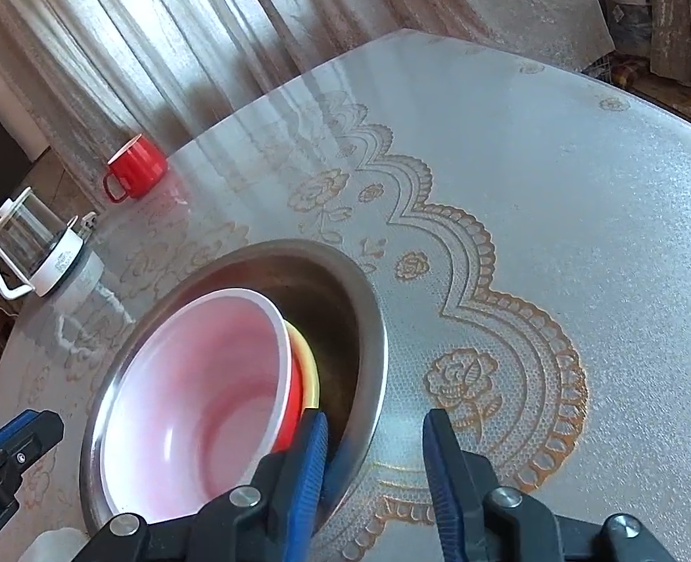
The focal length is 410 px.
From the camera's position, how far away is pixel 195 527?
64 millimetres

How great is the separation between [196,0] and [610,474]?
6.083 ft

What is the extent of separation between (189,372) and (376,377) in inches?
4.34

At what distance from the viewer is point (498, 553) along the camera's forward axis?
0.059 m

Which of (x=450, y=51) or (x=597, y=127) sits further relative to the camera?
(x=450, y=51)

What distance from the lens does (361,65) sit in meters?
0.563

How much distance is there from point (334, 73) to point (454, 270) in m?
0.511

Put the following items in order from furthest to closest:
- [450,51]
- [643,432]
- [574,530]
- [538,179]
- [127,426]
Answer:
[450,51], [538,179], [127,426], [643,432], [574,530]

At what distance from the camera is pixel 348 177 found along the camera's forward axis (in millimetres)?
329

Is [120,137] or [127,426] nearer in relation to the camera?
[127,426]

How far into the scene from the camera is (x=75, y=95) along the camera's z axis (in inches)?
54.45

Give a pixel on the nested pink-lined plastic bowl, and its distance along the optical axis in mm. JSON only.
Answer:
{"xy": [199, 399], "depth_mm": 194}

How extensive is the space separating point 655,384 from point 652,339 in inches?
0.86

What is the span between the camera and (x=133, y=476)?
0.154 metres

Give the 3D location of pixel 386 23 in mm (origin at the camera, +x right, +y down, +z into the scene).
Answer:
(146, -1055, 1402)

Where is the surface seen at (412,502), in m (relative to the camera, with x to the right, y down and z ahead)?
(0.025, 0.086, 0.140)

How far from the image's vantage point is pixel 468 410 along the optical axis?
0.156 m

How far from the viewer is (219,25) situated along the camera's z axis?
4.569 feet

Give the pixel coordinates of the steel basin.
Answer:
(363, 353)
